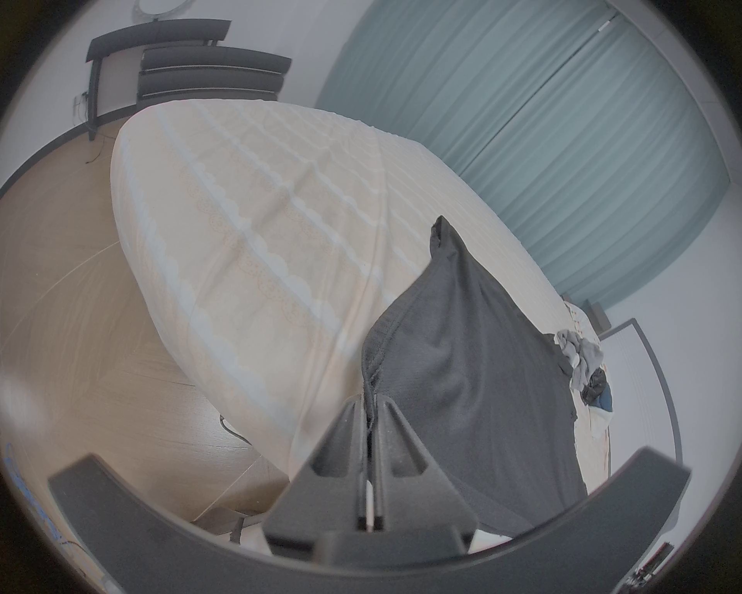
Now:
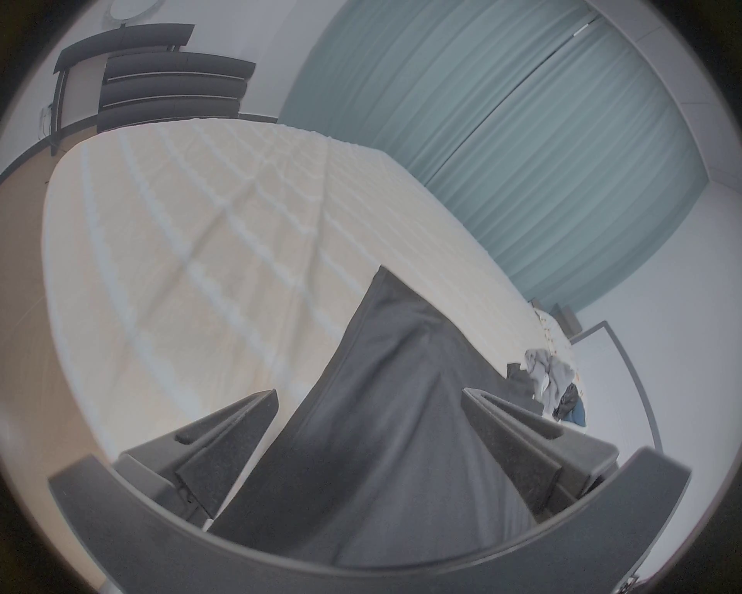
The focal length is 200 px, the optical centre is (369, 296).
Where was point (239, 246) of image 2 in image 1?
[330, 193]
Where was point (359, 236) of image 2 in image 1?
[416, 204]
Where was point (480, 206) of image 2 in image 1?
[513, 198]
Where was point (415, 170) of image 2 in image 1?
[449, 161]
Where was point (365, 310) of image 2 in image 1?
[430, 255]
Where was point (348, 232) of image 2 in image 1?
[407, 200]
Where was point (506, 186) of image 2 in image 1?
[539, 178]
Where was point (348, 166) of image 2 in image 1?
[394, 151]
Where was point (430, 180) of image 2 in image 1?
[463, 172]
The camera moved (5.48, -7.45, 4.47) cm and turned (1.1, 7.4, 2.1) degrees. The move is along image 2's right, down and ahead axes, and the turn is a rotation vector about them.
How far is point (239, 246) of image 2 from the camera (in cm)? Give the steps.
Match in image 1: (330, 193)
Lens distortion: too large to triangulate
Depth by eye ≈ 19.5 cm
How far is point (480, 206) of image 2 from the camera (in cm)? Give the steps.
Match in image 1: (513, 198)
Lens distortion: too large to triangulate
Depth by eye ≈ 126.4 cm
